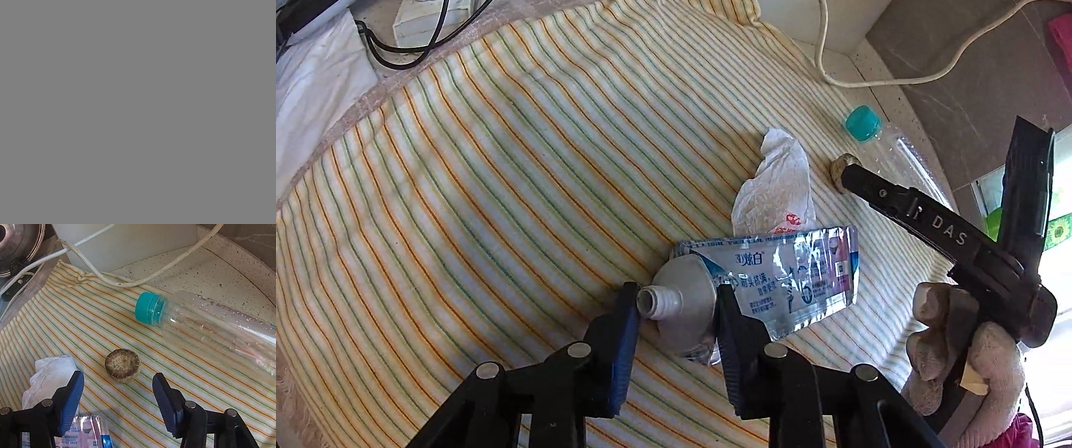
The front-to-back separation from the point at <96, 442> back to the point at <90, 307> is 8.8 cm.
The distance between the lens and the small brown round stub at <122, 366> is 13.1 cm.
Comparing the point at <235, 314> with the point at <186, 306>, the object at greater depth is the point at <186, 306>.
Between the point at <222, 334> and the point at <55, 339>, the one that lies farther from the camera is the point at <55, 339>.
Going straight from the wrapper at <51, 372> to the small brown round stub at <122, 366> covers 7.6 cm.
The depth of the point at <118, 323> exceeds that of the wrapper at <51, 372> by 4.2 cm.
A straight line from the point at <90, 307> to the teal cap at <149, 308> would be 9.5 cm long.
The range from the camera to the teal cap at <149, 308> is 14.0 cm.
